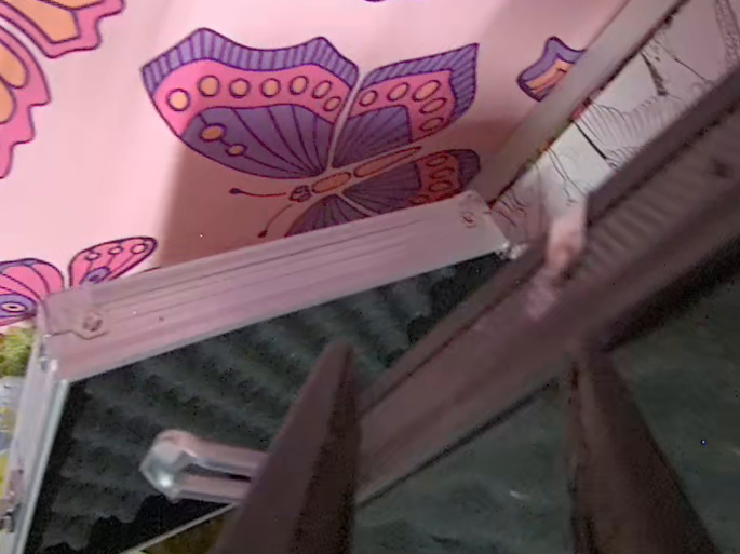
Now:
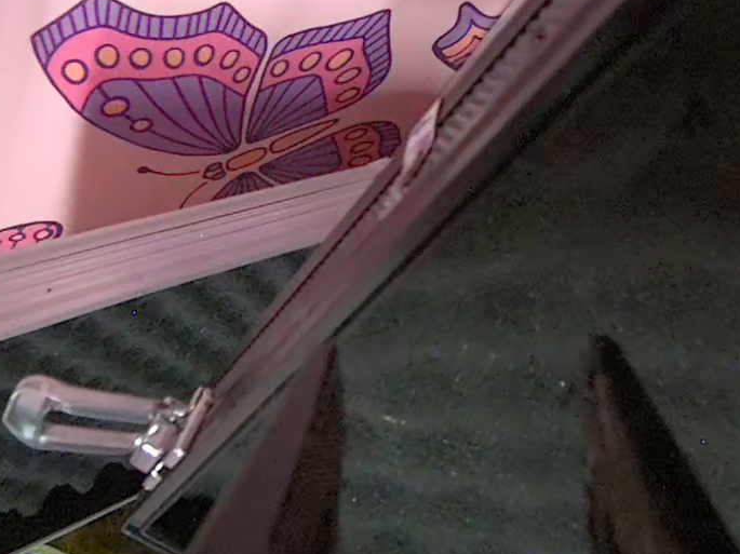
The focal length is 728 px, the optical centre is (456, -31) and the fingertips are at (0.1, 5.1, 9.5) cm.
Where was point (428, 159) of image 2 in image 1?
[583, 263]
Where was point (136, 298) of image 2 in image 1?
[239, 328]
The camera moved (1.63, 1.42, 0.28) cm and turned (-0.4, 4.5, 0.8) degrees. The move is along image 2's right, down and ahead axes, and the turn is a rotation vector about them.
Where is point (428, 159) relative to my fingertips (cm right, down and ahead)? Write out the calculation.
Match in image 1: (583, 263)
Lens distortion: small
With the camera's turn undone = (583, 263) rotated by (0.4, -4.5, -0.8) degrees = (528, 253)
Disparity in x = 528 - 428 = 100 px
Pixels from centre = 528 - 456 = 72 px
Depth = (focal length * move right - pixels from centre * move ahead) / disparity = (728 * 1.63 - 72 * 0.28) / 100 = (1186.64 - 20.16) / 100 = 1166.48 / 100 = 11.7 cm
Right of the camera ≈ -0.5 cm
Down from the camera ≈ 2.9 cm
From the fingertips = (right, down, depth) - fingertips = (-0.5, 2.9, 11.7) - (0.1, 5.1, 9.5) = (-0.6, -2.2, 2.2) cm
Between the fingers? no
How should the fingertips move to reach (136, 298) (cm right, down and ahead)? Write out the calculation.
Match in image 1: (239, 328)
Lens distortion: small
With the camera's turn undone = (239, 328) rotated by (0.4, -4.5, -0.8) degrees = (181, 335)
Disparity in x = 181 - 136 = 45 px
Pixels from centre = 181 - 456 = -275 px
Depth = (focal length * move right - pixels from centre * move ahead) / disparity = (728 * 1.63 - (-275) * 0.28) / 45 = (1186.64 - (-77)) / 45 = 1263.64 / 45 = 28.1 cm
Right of the camera ≈ -12.4 cm
Down from the camera ≈ 11.9 cm
From the fingertips = (right, down, depth) - fingertips = (-12.4, 11.9, 28.1) - (0.1, 5.1, 9.5) = (-12.5, 6.8, 18.6) cm
Between the fingers? no
